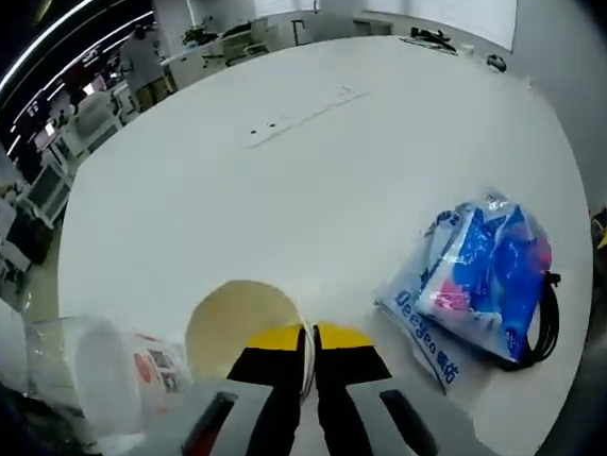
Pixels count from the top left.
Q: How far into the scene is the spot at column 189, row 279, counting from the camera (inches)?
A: 8.1 in
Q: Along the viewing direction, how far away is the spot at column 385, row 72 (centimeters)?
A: 47.2 cm
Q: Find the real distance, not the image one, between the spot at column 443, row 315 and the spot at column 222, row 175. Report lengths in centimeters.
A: 29.3 cm
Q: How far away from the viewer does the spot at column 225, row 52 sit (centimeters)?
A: 228.8 cm
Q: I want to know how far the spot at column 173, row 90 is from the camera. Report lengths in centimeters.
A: 206.8 cm
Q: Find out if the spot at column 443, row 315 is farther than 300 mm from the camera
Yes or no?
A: no
